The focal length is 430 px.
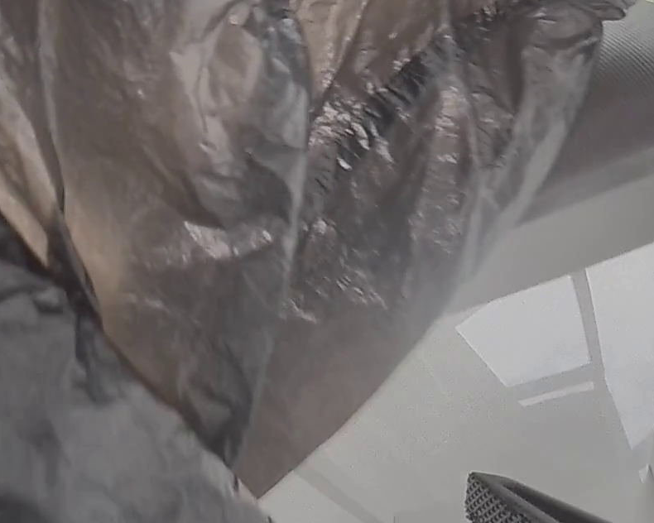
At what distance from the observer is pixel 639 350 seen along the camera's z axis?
1.569 feet

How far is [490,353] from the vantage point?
60.2 cm

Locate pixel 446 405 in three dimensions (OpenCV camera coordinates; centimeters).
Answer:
(17.0, 19.9, 58.0)

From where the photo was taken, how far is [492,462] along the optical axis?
0.488 metres

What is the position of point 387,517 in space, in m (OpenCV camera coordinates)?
(0.083, 0.313, 0.482)

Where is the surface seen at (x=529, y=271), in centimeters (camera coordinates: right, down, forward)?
(10.3, 0.4, 21.1)

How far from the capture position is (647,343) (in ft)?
1.567

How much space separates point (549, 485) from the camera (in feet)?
1.413

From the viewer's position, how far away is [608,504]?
38.0 cm

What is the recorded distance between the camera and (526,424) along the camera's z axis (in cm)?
50.0

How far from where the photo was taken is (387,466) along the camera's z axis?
1.832 feet

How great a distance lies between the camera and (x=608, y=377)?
48.0 centimetres
